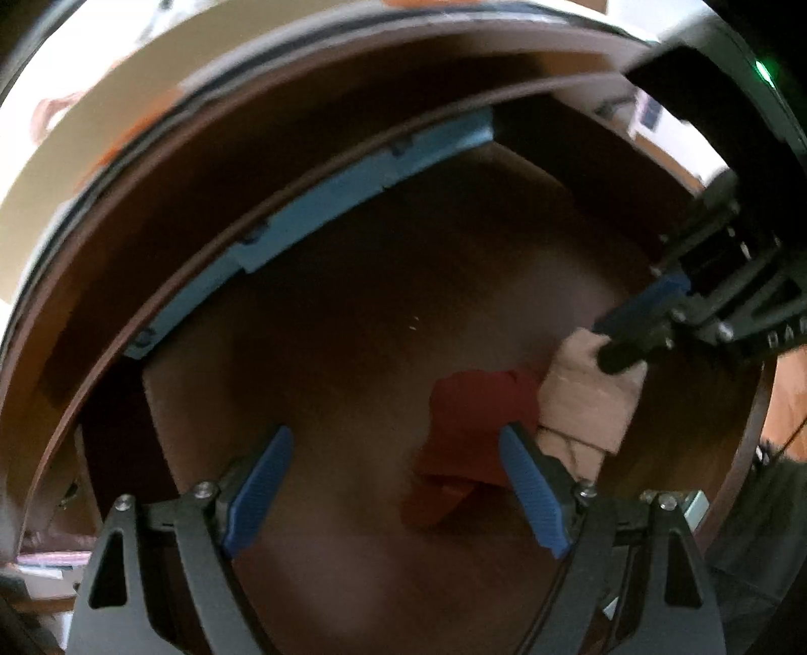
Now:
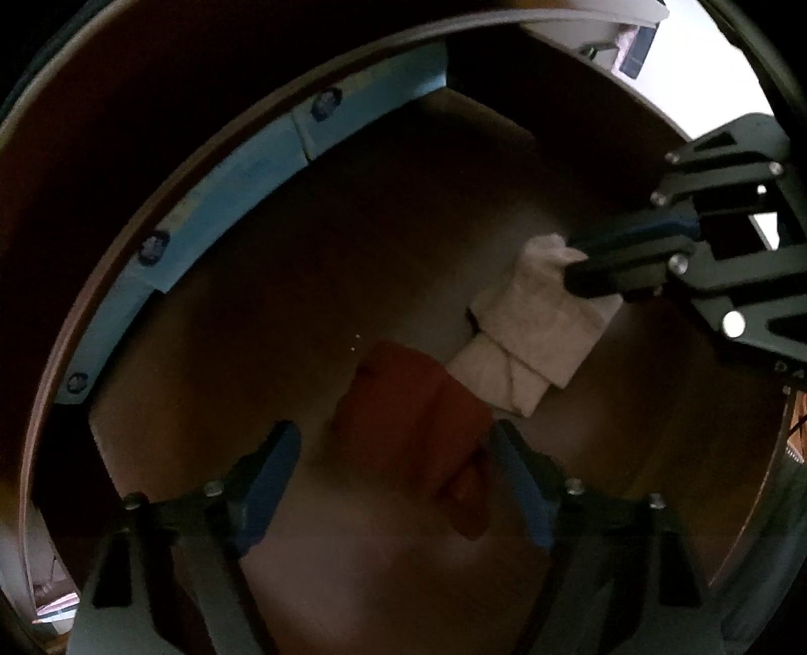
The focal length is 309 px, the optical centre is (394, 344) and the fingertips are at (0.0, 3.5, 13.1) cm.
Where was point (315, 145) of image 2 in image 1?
[390, 176]
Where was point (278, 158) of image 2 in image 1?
[360, 182]
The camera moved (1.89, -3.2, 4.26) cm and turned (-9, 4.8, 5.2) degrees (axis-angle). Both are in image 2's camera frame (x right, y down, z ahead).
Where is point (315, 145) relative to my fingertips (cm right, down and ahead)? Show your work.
In image 1: (390, 176)
Lens distortion: too large to triangulate
Depth ≈ 14.3 cm
Right of the camera ≈ -4.5 cm
Down from the camera ≈ -11.2 cm
From the fingertips = (right, down, depth) − fingertips = (-4.5, -11.2, 14.3) − (0.0, 3.5, 13.1) = (-4.5, -14.7, 1.2) cm
Between the fingers? no
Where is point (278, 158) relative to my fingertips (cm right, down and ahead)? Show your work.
In image 1: (360, 182)
Lens distortion: too large to triangulate
Depth ≈ 13.4 cm
Right of the camera ≈ -6.2 cm
Down from the camera ≈ -9.9 cm
From the fingertips = (right, down, depth) − fingertips = (-6.2, -9.9, 13.4) − (0.0, 3.5, 13.1) = (-6.2, -13.4, 0.3) cm
Between the fingers? no
